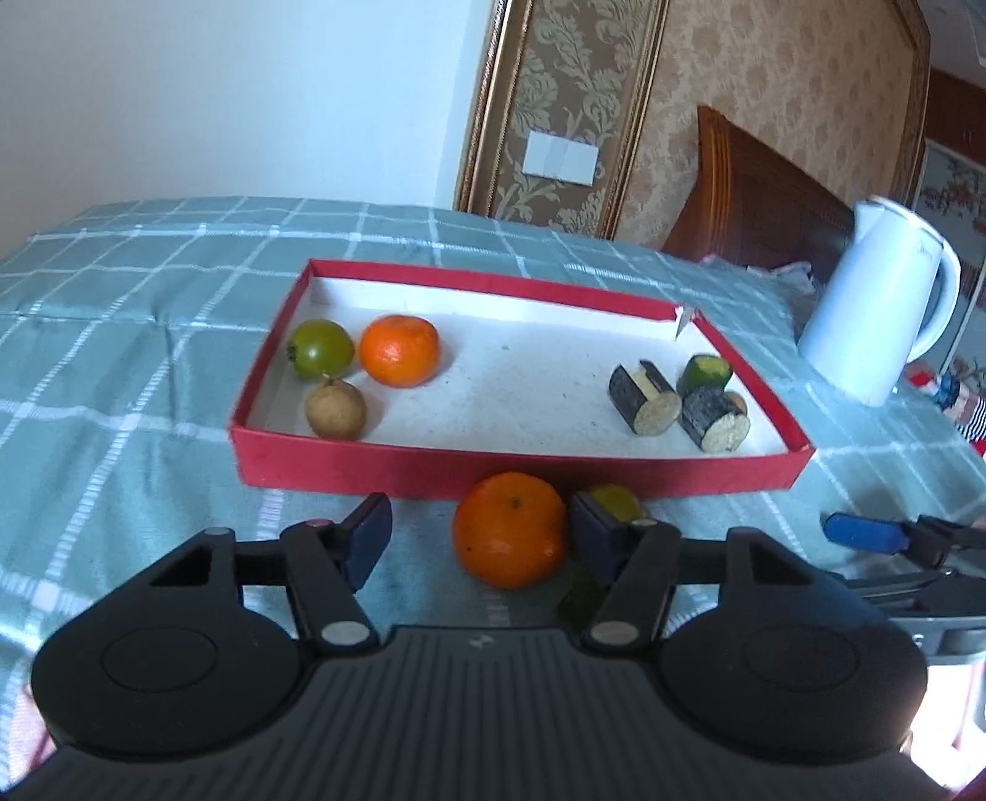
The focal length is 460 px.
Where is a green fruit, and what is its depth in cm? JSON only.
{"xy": [321, 349], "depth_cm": 22.7}
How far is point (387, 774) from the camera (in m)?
0.035
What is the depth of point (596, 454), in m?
0.240
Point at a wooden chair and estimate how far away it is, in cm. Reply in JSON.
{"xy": [758, 185], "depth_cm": 105.9}
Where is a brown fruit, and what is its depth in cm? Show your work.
Pixel: (334, 408)
Edges: (303, 403), (367, 413)
Size in pixels = √((367 − 303)² + (413 − 403)²) = 65 px
True size ≈ 3.0 cm
Depth = focal length × true size ÷ size in pixels = 460 × 3.0 ÷ 65 = 21.2 cm
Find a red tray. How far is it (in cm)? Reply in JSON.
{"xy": [518, 463], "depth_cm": 17.9}
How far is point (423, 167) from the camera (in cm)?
82.9
